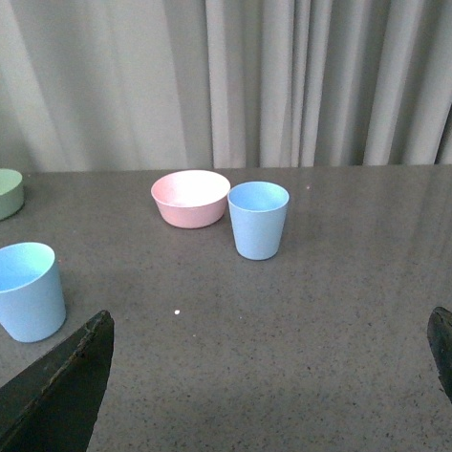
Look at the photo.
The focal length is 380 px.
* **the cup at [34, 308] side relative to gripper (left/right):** Left.
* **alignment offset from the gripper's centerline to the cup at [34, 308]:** Left by 8.0 in; down by 6.9 in.
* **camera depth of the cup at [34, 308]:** 14.3 in.
